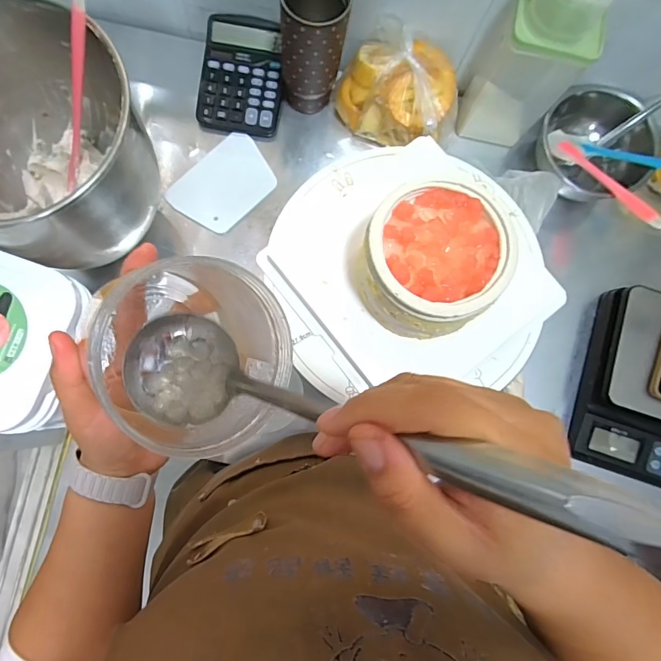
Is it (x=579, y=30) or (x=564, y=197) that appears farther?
(x=564, y=197)

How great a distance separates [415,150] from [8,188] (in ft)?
1.628

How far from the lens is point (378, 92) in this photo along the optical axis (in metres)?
0.573

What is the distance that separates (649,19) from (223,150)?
1.777 feet

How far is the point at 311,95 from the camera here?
599 mm

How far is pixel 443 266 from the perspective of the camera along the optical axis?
347 millimetres

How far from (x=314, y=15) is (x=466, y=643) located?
2.065 feet

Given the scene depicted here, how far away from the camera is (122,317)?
259mm

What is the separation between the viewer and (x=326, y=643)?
0.178 metres

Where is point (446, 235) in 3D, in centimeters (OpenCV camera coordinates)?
(9.2, -7.5, 35.3)

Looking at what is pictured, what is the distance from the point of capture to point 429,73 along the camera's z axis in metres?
0.590

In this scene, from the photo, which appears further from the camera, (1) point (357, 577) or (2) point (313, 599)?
(1) point (357, 577)

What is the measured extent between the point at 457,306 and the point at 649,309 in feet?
1.335

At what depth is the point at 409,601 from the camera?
21.2 cm

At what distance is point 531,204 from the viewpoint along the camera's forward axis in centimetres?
53.1

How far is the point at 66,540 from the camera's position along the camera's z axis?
25.6 cm

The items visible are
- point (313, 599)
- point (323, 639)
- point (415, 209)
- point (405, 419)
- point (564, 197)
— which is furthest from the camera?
point (564, 197)

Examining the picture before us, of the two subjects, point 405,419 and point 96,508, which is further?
point 96,508

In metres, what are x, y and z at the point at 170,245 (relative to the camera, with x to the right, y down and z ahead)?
(-0.225, -0.114, 0.550)

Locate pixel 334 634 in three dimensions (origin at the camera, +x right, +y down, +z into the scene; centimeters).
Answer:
(0.1, 14.6, 18.3)

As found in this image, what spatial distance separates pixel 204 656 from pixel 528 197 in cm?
54.9

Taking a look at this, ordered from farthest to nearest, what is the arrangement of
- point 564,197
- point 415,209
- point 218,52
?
point 564,197 → point 218,52 → point 415,209

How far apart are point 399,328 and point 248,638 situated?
0.281 meters
